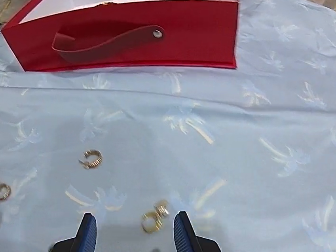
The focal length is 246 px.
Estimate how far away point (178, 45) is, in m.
0.278
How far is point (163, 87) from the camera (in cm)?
27.1
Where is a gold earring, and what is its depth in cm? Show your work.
Pixel: (155, 217)
Edge pixels: (143, 229), (167, 208)
Size in the image = sqrt((167 - 143)^2 + (229 - 208)^2) = 32 px
True size ≈ 2.4 cm
Depth = focal length * true size / size in the image = 246 * 2.4 / 32 = 18.4 cm
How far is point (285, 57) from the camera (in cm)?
29.7
